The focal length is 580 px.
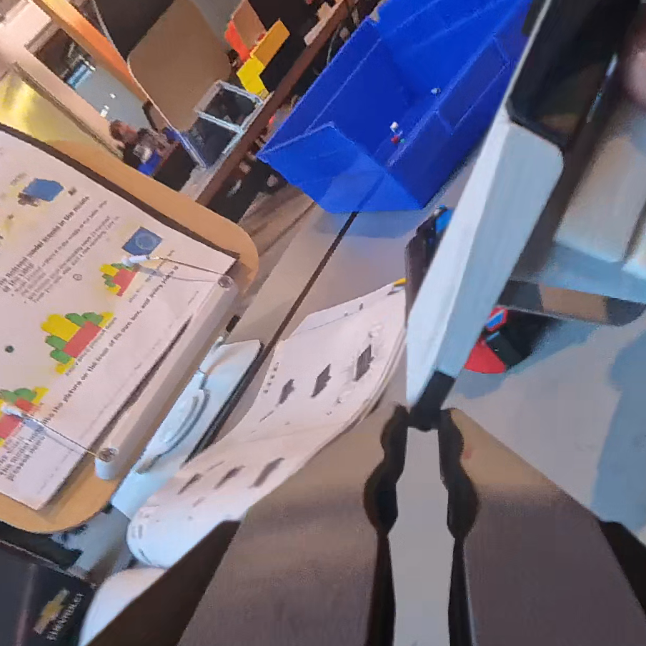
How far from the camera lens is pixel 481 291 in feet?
0.41

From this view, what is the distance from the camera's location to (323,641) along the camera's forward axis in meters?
0.07

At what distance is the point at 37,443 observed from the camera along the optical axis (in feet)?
1.65

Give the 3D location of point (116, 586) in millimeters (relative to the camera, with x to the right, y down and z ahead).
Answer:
(-142, 186, 401)

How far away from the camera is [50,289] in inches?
22.68

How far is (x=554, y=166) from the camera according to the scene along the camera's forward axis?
11.6cm

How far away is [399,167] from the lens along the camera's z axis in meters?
0.51

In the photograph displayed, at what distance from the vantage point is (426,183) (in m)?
0.53

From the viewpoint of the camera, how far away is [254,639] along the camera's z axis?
7.0cm

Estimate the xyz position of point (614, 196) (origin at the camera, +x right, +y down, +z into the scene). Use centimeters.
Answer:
(6.3, -2.6, 12.3)

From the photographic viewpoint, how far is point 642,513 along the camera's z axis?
174 millimetres
